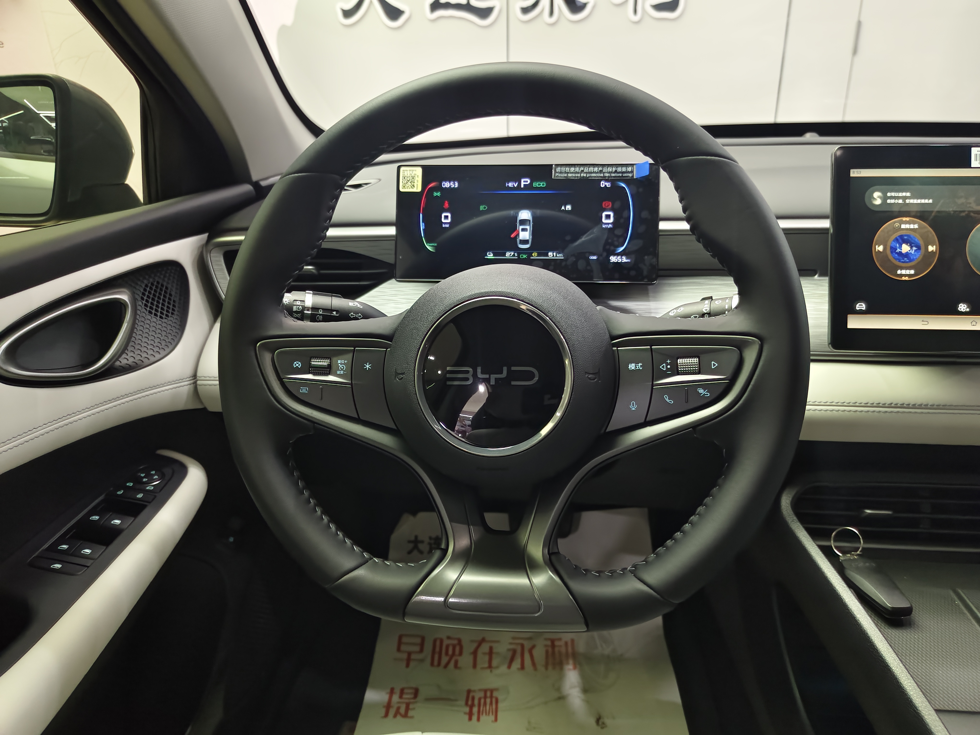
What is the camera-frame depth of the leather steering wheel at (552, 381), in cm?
45.7
